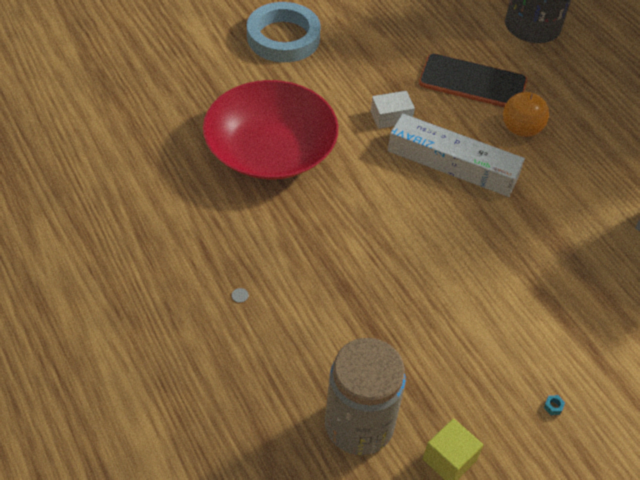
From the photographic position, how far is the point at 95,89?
4.295 ft

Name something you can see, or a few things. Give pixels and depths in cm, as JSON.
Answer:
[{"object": "block", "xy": [391, 108], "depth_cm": 127.2}, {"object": "phone", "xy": [471, 80], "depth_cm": 134.4}]

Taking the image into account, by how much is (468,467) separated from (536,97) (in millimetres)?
534

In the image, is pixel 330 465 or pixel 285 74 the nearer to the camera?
pixel 330 465

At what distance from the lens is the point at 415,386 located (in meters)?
1.043

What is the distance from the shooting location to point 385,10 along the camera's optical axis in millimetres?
1445

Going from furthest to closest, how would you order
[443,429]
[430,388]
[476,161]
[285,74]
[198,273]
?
[285,74]
[476,161]
[198,273]
[430,388]
[443,429]

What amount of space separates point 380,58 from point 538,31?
24.3cm

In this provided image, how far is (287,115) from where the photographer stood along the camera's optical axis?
128.1 cm

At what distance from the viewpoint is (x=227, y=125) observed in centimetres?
125.6

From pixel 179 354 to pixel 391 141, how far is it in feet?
1.348

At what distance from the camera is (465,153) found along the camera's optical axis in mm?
1216

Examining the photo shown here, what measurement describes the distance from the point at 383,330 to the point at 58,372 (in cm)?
37.0

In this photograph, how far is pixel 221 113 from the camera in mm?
1253

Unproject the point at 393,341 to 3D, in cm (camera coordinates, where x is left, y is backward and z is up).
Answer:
(-8.5, -107.8, -11.7)

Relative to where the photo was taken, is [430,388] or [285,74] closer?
[430,388]

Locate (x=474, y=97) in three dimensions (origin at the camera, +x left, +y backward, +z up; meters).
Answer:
(-0.220, -1.325, 0.203)

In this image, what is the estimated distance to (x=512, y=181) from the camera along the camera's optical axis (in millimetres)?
1197
